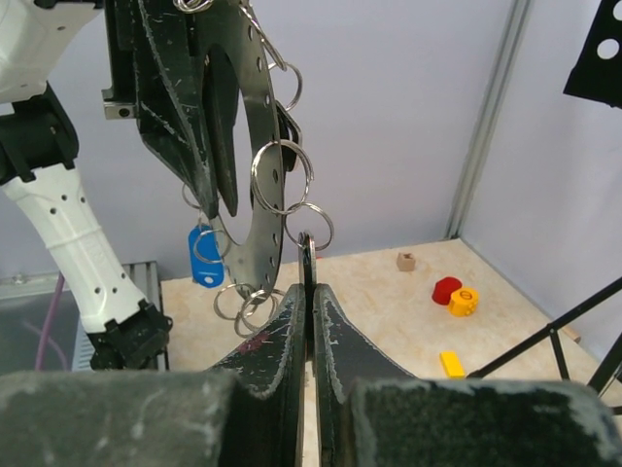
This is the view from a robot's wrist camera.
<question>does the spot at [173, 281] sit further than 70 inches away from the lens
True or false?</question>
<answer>False.</answer>
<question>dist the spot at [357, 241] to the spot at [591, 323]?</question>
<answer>19.8 inches.</answer>
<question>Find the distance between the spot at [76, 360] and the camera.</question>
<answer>25.0 inches.</answer>
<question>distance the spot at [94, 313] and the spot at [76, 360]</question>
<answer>8.0 inches.</answer>
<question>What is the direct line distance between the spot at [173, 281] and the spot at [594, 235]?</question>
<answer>31.1 inches.</answer>
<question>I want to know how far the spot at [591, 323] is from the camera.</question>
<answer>30.2 inches.</answer>
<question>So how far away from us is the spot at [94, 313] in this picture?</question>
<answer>19.3 inches.</answer>
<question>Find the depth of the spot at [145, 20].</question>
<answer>7.7 inches.</answer>
